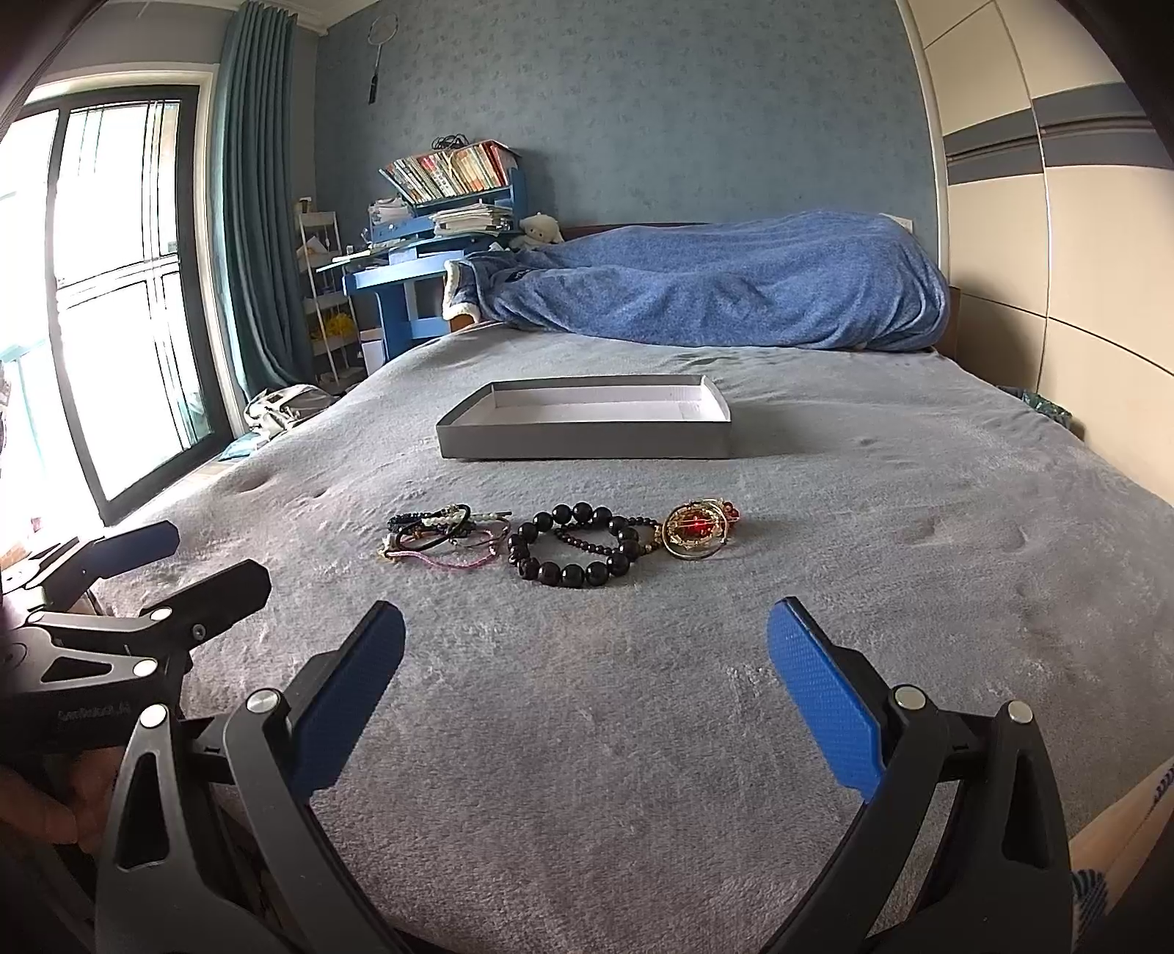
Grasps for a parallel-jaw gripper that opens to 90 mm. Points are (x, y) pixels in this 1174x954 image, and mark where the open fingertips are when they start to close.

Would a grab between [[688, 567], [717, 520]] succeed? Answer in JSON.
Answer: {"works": false, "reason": "finger_hits_object"}

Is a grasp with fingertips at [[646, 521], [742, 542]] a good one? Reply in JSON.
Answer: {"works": false, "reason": "slips"}

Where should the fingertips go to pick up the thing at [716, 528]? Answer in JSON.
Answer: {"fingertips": [[654, 506], [756, 542]]}

